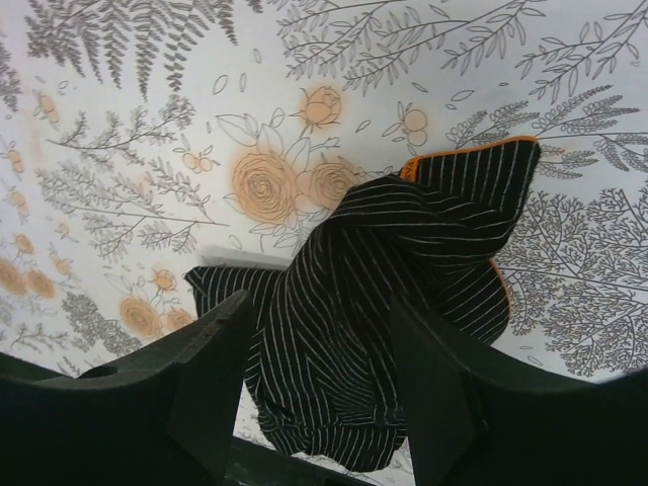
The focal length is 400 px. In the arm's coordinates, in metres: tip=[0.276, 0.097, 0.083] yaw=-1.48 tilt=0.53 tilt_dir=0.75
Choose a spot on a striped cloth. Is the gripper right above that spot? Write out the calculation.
Striped cloth: at (417, 233)
Spot straight below the gripper: (331, 282)
Error right in the image ≈ 0.032 m
Error up in the image ≈ 0.027 m
Image right, in the arm's axes = (cos(yaw), sin(yaw)) = (cos(-1.48), sin(-1.48)) = (0.091, -0.996)
Image up, in the arm's axes = (-sin(yaw), cos(yaw)) = (0.996, 0.091)
Move = error right × image right + error up × image up = 0.032 × (0.091, -0.996) + 0.027 × (0.996, 0.091) = (0.030, -0.029) m
Goal = tip + move = (0.276, 0.097) + (0.030, -0.029) = (0.306, 0.068) m
Length of the move = √(0.030² + (-0.029)²) = 0.042 m
Lined up (within 0.02 m)? 0.042 ≥ 0.02, so no
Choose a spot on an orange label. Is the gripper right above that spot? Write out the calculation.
Orange label: at (408, 169)
Spot straight below the gripper: (331, 282)
Error right in the image ≈ 0.021 m
Error up in the image ≈ 0.038 m
Image right, in the arm's axes = (cos(yaw), sin(yaw)) = (cos(-1.48), sin(-1.48)) = (0.091, -0.996)
Image up, in the arm's axes = (-sin(yaw), cos(yaw)) = (0.996, 0.091)
Move = error right × image right + error up × image up = 0.021 × (0.091, -0.996) + 0.038 × (0.996, 0.091) = (0.040, -0.017) m
Goal = tip + move = (0.276, 0.097) + (0.040, -0.017) = (0.316, 0.080) m
Length of the move = √(0.040² + (-0.017)²) = 0.043 m
Lined up (within 0.02 m)? 0.043 ≥ 0.02, so no
